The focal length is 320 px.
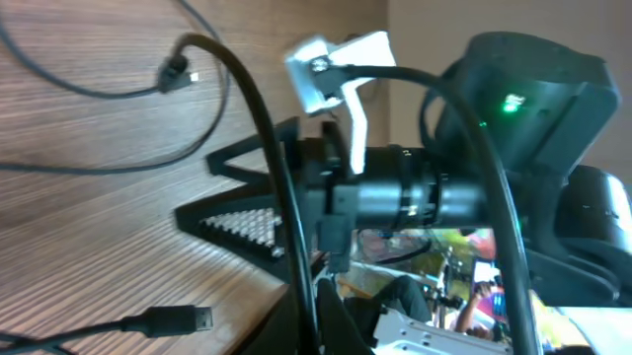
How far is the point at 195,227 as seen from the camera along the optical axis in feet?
0.58

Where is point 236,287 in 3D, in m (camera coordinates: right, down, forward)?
(-0.105, 0.144, 0.420)

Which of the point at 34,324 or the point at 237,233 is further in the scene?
the point at 34,324

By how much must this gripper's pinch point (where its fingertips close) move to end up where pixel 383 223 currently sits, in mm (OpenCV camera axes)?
(42, -6, 102)

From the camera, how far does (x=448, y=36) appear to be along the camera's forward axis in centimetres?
71.8

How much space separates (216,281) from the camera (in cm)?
39.0

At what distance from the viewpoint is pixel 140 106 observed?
0.29 metres

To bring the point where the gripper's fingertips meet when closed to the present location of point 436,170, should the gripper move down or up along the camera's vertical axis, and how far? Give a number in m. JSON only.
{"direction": "up", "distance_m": 0.039}

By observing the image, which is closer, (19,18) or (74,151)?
(19,18)

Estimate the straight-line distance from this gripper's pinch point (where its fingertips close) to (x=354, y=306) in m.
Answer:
0.40

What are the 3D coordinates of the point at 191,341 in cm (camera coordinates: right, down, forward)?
(-14.4, 18.8, 36.5)

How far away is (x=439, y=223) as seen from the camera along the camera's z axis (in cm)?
20.1

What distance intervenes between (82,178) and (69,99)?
0.06 meters

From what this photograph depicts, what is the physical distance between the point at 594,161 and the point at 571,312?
62.4 centimetres

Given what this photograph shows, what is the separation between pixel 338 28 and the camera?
1.875ft

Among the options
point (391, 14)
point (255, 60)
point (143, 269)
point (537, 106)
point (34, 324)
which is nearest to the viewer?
point (537, 106)

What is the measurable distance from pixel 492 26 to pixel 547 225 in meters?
0.66

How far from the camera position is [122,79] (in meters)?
0.27

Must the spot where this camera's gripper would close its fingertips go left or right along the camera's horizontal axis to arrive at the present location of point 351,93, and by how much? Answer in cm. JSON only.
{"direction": "right", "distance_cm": 1.9}

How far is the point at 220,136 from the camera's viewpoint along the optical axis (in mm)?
371

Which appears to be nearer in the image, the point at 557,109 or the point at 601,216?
the point at 557,109

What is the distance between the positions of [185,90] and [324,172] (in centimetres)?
22.4

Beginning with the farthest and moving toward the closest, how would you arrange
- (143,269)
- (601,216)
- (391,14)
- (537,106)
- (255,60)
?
1. (391,14)
2. (255,60)
3. (143,269)
4. (601,216)
5. (537,106)

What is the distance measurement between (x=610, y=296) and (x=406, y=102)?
2.346 feet

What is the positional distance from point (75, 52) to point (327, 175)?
0.22m

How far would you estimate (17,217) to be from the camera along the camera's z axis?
22.1cm

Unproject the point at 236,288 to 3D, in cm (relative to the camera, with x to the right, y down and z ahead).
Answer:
(-10.5, 14.5, 42.0)
